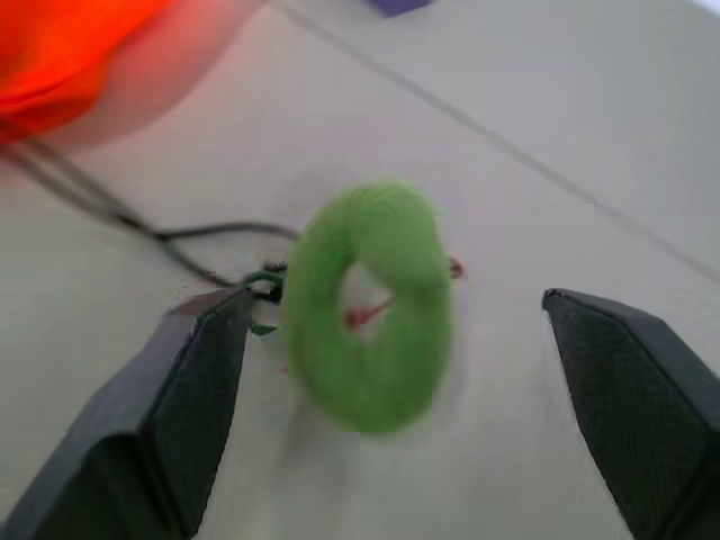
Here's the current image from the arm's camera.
> Judging by depth only, is the spot at pixel (249,232) nearer to the viewer than the spot at pixel (450,117)? Answer yes or no.
yes
> Which one is farther, camera-wise: the spot at pixel (214,388) or the spot at pixel (119,240)?
The spot at pixel (119,240) is further.
> In this picture, how far from the camera is the spot at pixel (628,425)?
I'd say 7 centimetres.
> How far is the spot at pixel (245,298) from where the picture was taken?
The camera is 10 centimetres from the spot at pixel (245,298).
> What's the depth of the spot at pixel (183,380) in this frame?
The depth is 7 centimetres.
